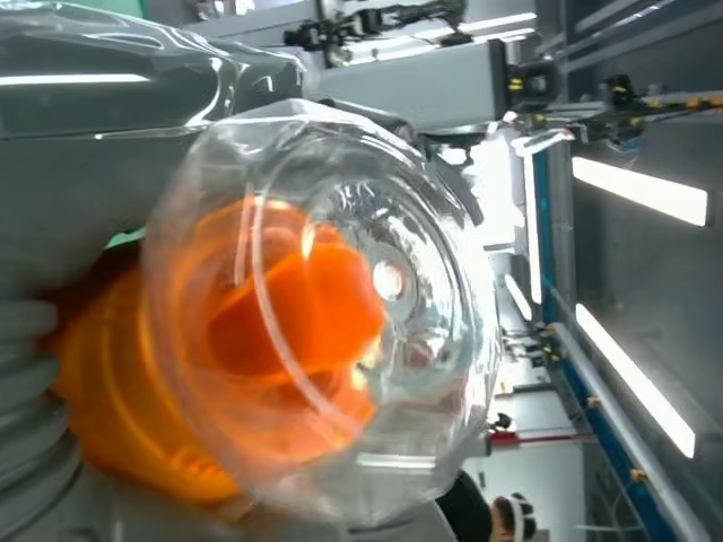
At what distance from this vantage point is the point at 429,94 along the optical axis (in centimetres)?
141.0

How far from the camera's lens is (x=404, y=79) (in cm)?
140.6

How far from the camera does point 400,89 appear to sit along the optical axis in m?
1.414

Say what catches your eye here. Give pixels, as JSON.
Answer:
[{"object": "clear cap", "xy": [328, 306]}]

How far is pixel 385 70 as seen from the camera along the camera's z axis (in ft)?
4.612

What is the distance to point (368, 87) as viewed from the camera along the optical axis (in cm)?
142.2
